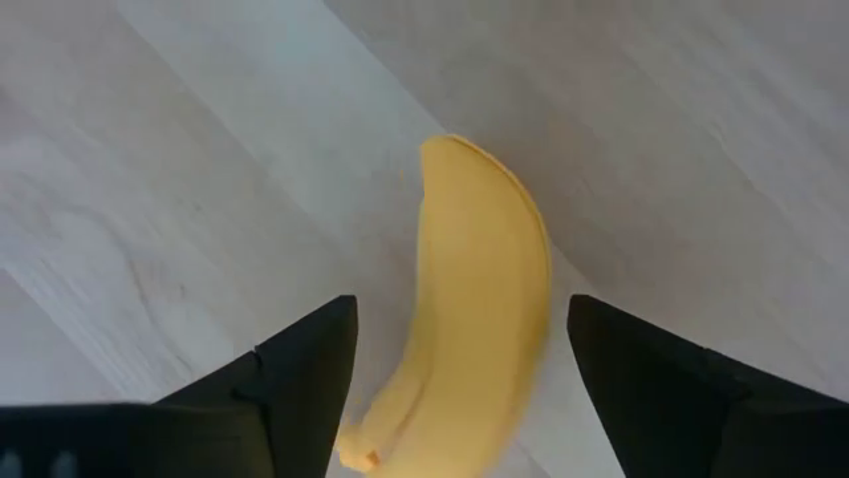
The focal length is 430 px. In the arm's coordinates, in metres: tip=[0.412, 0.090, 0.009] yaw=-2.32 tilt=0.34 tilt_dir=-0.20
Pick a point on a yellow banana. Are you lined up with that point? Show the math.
Yellow banana: at (479, 306)
Where the gripper would land: (467, 318)
Offset right in the picture ~ 0.003 m
Offset up in the picture ~ 0.004 m
Picture right, in the arm's axes = (cos(yaw), sin(yaw)) = (cos(-2.32), sin(-2.32)) = (-0.681, -0.732)
Picture up, in the arm's axes = (-sin(yaw), cos(yaw)) = (0.732, -0.681)
Move = offset right * picture right + offset up * picture up = 0.003 * (-0.681, -0.732) + 0.004 * (0.732, -0.681) = (0.001, -0.005) m
New position = tip + move = (0.412, 0.090) + (0.001, -0.005) = (0.413, 0.085) m
Length of the move = sqrt(0.001**2 + (-0.005)**2) = 0.005 m
Lined up (within 0.02 m)? 0.005 < 0.02, so yes
